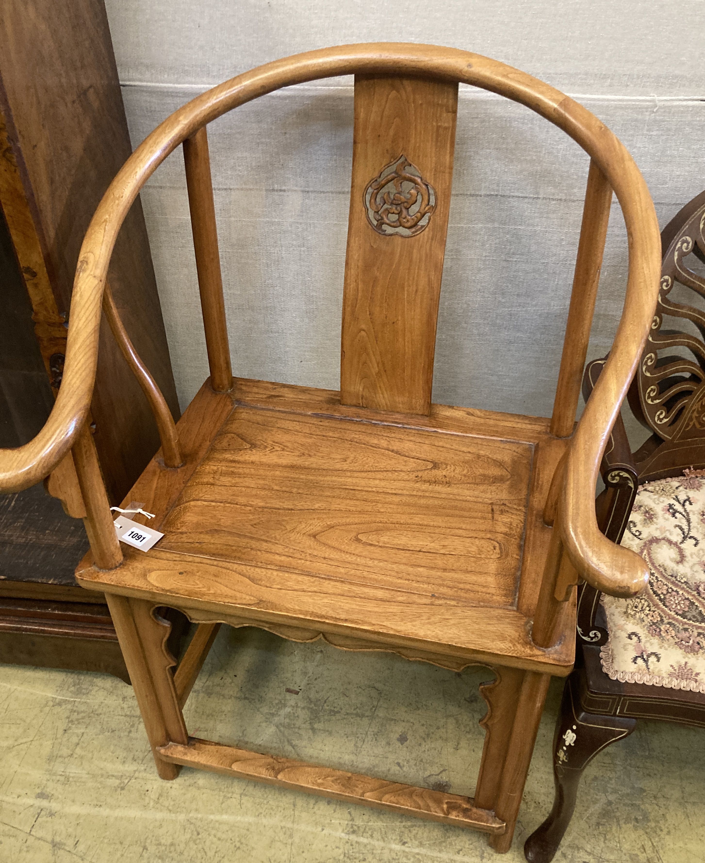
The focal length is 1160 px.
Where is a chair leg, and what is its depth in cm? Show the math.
Pixel: (149, 673)
Opposite edges: (130, 599), (175, 777)
Size in pixels = √((175 − 130)² + (777 − 599)²) = 184 px
True size ≈ 25.0 cm
Distance = focal length × true size ÷ size in pixels = 1160 × 25.0 ÷ 184 = 157.6 cm
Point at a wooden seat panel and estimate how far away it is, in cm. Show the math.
Pixel: (353, 526)
Opposite edges: (125, 501), (547, 546)
Size in pixels = √((547 − 125)² + (546 − 501)²) = 424 px
True size ≈ 55.4 cm
Distance = focal length × true size ÷ size in pixels = 1160 × 55.4 ÷ 424 = 151.6 cm
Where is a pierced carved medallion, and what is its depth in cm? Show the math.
Pixel: (399, 199)
Opposite edges: (397, 235), (402, 154)
Size in pixels = √((402 − 397)² + (235 − 154)²) = 81 px
True size ≈ 10.9 cm
Distance = focal length × true size ÷ size in pixels = 1160 × 10.9 ÷ 81 = 156.1 cm
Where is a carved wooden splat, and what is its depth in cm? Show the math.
Pixel: (395, 239)
Opposite edges: (384, 410), (408, 78)
Size in pixels = √((408 − 384)² + (410 − 78)²) = 333 px
True size ≈ 44.9 cm
Distance = focal length × true size ÷ size in pixels = 1160 × 44.9 ÷ 333 = 156.4 cm
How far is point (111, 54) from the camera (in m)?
1.594
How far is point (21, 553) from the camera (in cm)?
183.0
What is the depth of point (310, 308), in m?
1.827
